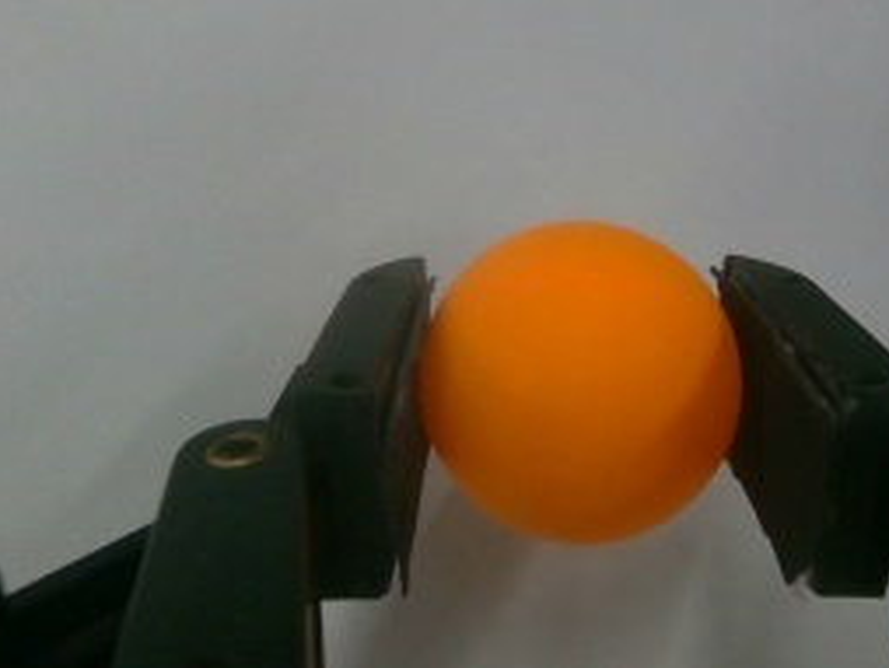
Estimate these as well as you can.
Query: The orange ball: how wide (m)? Number only.
Result: 0.032
Query: What's the camera depth reading for the orange ball (m)? Number only.
Result: 0.068
